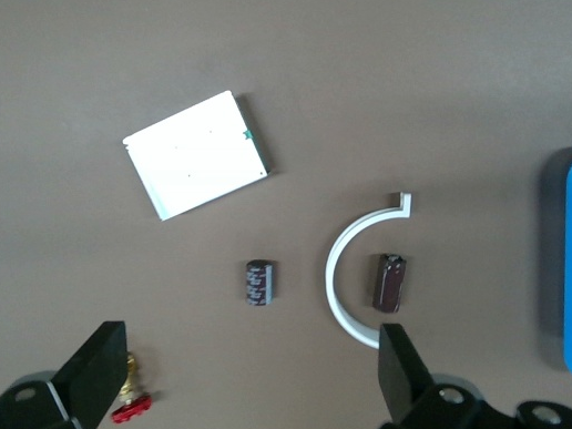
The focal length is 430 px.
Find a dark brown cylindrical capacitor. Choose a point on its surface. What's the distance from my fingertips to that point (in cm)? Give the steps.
Where the fingertips would meet: pixel (252, 346), depth ≈ 16.4 cm
Dark brown cylindrical capacitor: pixel (390, 271), depth ≈ 47.5 cm
Forward = object depth - fingertip depth = 47.5 - 16.4 = 31.1 cm
Right of the fingertips ≈ 13.3 cm
Down from the fingertips ≈ 3.4 cm
Distance = sqrt(forward^2 + right^2 + down^2) = sqrt(31.1^2 + 13.3^2 + 3.4^2) = 34.0 cm
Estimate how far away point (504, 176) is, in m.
0.473
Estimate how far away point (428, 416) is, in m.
0.097
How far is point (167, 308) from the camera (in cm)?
53.4
